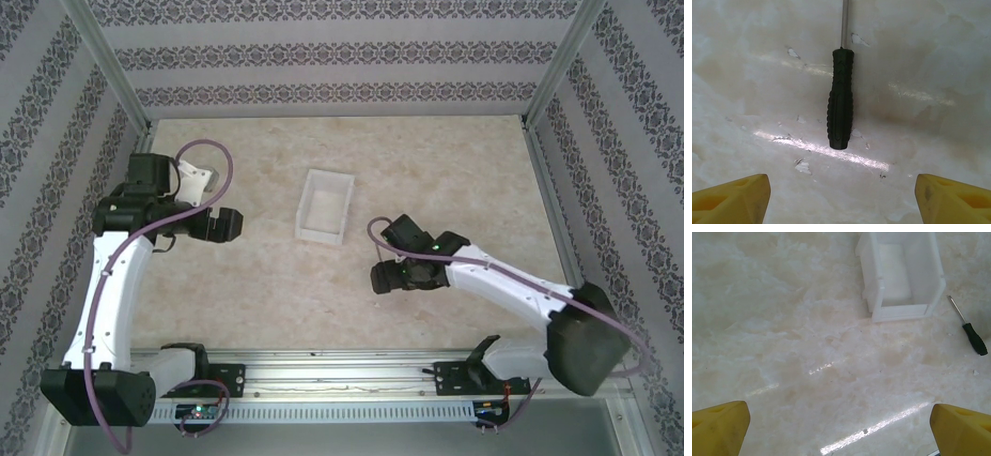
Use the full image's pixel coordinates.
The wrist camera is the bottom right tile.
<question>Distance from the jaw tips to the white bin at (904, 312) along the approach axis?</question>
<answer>about 25.2 cm</answer>
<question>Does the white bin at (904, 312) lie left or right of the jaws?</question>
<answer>right</answer>
